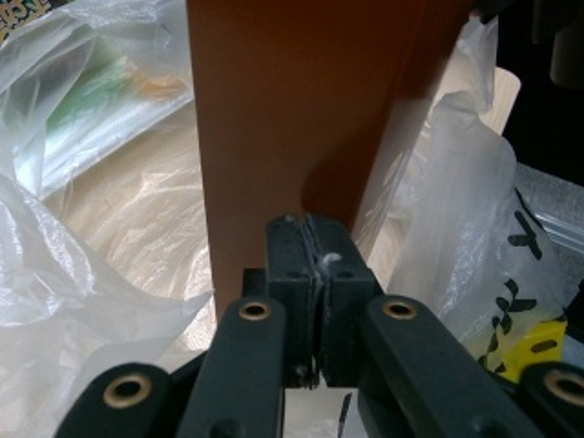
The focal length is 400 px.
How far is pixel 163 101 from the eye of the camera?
0.970 ft

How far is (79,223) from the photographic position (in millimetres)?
246

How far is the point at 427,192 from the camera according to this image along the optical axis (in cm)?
19.1

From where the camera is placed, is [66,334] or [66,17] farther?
[66,17]

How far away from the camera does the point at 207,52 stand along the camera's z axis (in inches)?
3.08

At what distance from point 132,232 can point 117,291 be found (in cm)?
12.9

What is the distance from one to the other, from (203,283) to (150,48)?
131 millimetres

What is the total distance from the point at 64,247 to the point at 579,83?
0.249 m

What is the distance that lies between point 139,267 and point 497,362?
19.1 cm

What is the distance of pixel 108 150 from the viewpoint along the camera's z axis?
0.854 feet

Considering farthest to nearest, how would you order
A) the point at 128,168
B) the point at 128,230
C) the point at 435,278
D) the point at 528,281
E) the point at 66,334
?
1. the point at 128,168
2. the point at 128,230
3. the point at 528,281
4. the point at 435,278
5. the point at 66,334

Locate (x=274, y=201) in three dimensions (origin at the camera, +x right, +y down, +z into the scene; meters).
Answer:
(-0.005, -0.005, 0.104)

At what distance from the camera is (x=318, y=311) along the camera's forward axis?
0.257 ft

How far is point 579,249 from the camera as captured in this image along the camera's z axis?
1103mm

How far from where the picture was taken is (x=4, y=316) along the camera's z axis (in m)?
0.114

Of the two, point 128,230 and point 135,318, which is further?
point 128,230

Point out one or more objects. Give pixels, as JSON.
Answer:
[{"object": "carton", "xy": [294, 110]}]

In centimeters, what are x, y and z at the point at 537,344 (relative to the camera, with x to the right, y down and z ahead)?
(10.7, 5.4, 17.7)
